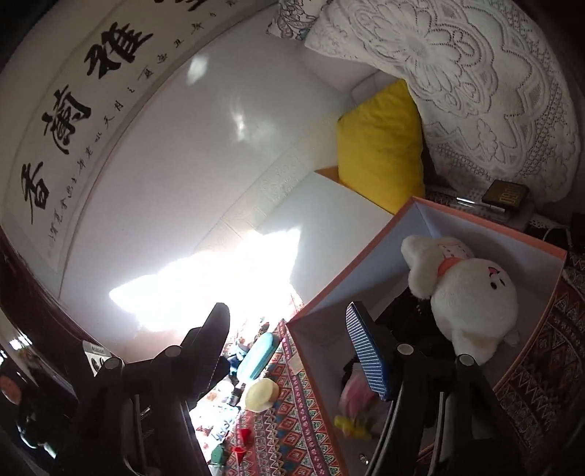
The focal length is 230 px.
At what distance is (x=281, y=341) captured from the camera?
1.901ft

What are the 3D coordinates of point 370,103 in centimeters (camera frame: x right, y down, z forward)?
(22.0, -38.2, 47.3)

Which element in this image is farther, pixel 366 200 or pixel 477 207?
pixel 366 200

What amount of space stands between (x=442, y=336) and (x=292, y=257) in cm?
46.4

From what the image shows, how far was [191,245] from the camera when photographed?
800 mm

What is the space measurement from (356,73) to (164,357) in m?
0.71

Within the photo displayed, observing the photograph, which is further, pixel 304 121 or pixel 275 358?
pixel 304 121

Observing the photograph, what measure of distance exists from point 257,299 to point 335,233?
1.454ft

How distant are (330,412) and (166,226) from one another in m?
0.79

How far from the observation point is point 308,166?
30.83 inches

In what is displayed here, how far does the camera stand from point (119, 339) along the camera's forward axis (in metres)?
0.86

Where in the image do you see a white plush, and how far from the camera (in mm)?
[471,296], 183 mm

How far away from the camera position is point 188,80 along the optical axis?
588mm

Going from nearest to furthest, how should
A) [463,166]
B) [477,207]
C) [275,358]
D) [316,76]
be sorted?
[477,207] < [463,166] < [275,358] < [316,76]

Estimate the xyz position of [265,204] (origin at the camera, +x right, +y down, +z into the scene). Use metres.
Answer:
(-0.078, -0.161, 0.805)

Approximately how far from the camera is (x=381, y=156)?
0.48 metres

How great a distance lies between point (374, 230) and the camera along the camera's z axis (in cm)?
50.9

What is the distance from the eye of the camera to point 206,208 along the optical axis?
76.7 cm
